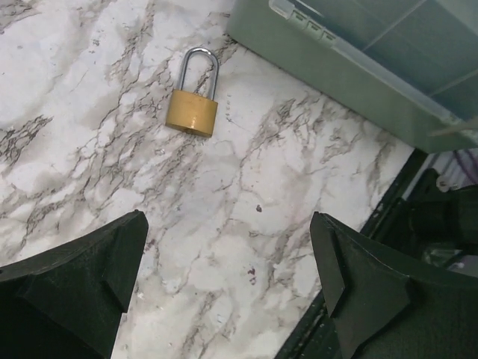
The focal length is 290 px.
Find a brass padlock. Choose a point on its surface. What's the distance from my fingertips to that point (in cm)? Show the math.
Where the fingertips would meet: at (228, 220), depth ≈ 14.9 cm
Brass padlock: at (191, 112), depth ≈ 34.6 cm
Ahead = object depth − fingertip depth = 34.6 − 14.9 = 19.7 cm
Right of the fingertips ≈ -5.2 cm
Down from the fingertips ≈ -10.2 cm
Straight-line distance = √(ahead² + right² + down²) = √(19.7² + (-5.2)² + (-10.2)²) = 22.8 cm
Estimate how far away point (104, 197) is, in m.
0.315
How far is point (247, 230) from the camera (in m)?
0.370
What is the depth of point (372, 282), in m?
0.084
